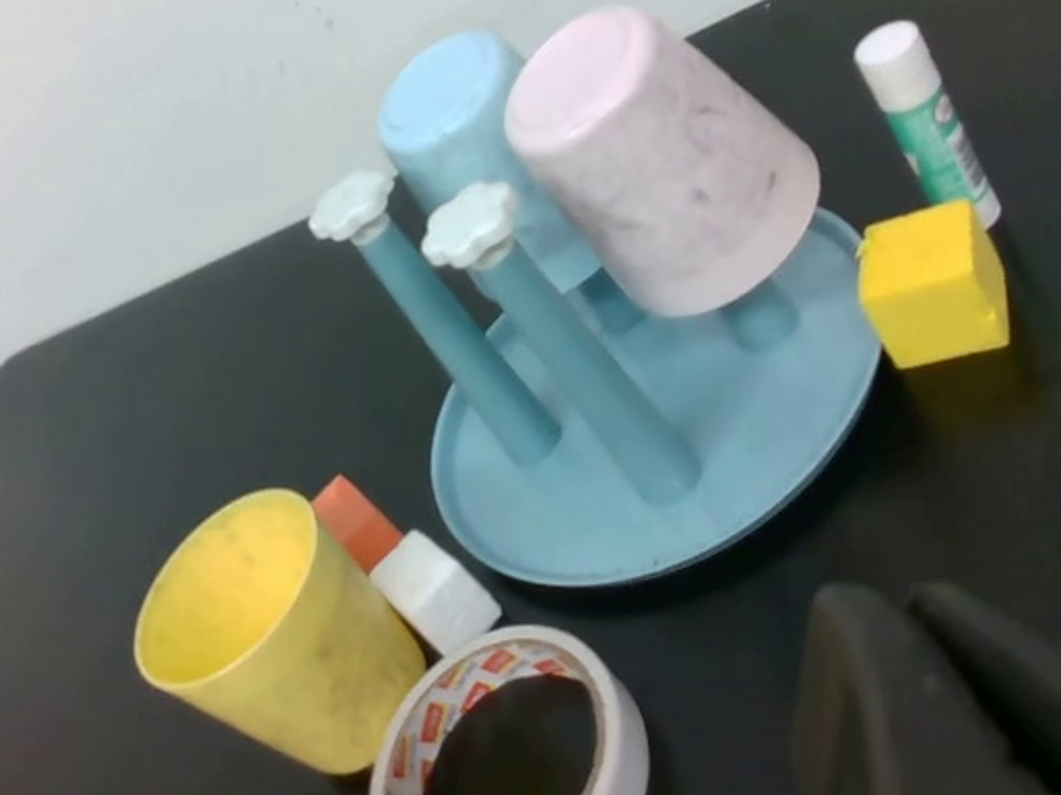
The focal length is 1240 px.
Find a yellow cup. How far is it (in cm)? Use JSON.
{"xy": [269, 634], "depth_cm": 36.4}
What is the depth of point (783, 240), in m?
0.367
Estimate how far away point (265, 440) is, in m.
0.581
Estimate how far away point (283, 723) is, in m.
0.385
